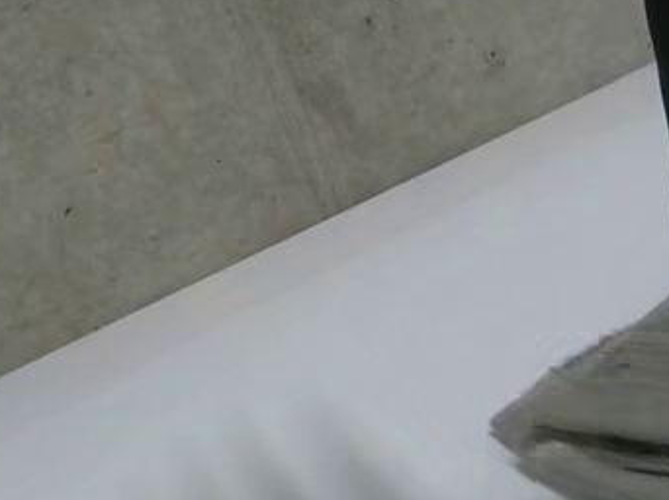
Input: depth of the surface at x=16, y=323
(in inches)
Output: 24.6 inches
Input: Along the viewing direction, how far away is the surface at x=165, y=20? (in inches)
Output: 24.9 inches
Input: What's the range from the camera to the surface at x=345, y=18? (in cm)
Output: 68.6 centimeters
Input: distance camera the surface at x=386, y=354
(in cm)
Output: 39.0 centimeters
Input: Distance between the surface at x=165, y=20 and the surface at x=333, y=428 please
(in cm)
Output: 42.2 centimeters
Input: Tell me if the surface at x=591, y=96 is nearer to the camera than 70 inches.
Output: yes
